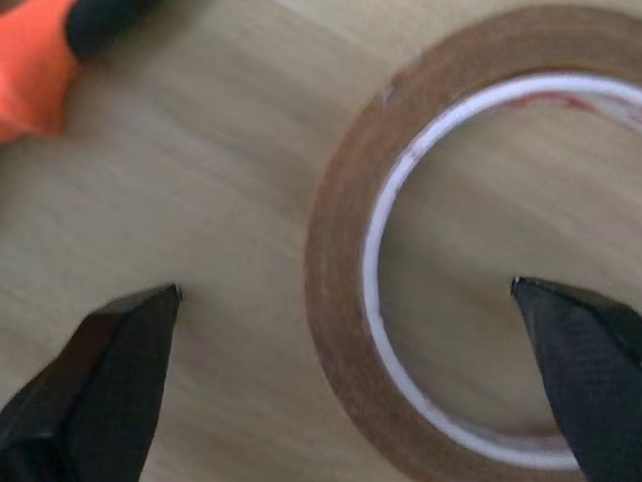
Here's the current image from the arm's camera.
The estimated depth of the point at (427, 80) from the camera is 10.8 cm.
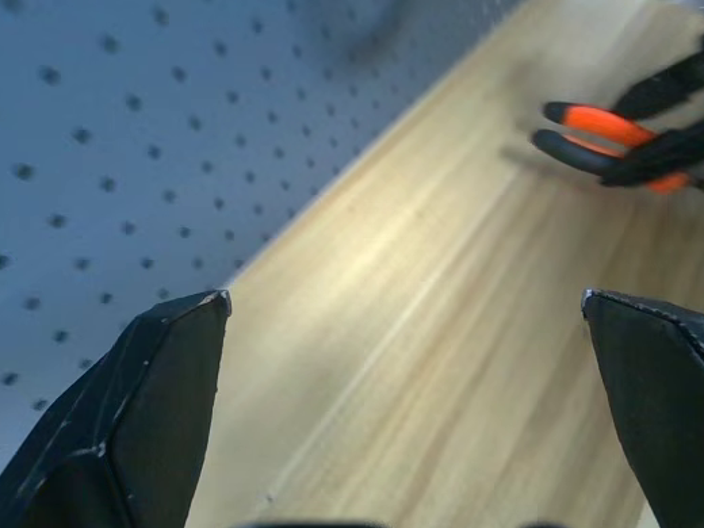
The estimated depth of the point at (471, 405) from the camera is 25.7 cm.
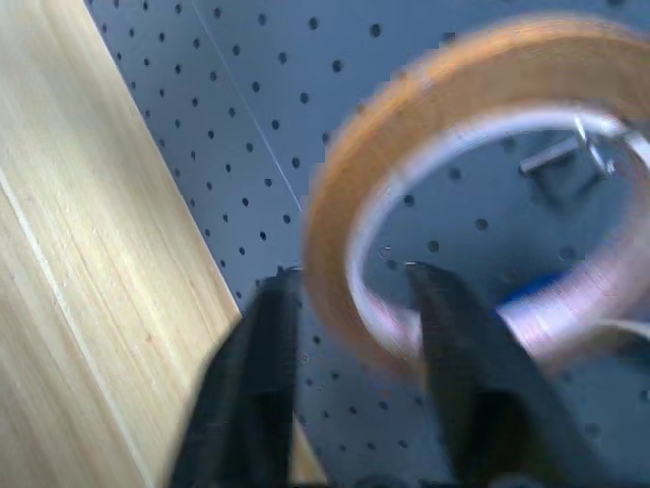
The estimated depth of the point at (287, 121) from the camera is 22.5 cm.
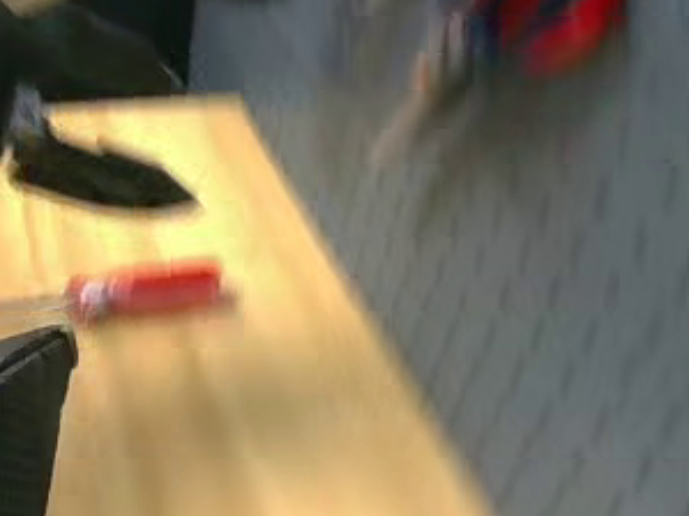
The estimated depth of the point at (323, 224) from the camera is 55.7 cm.
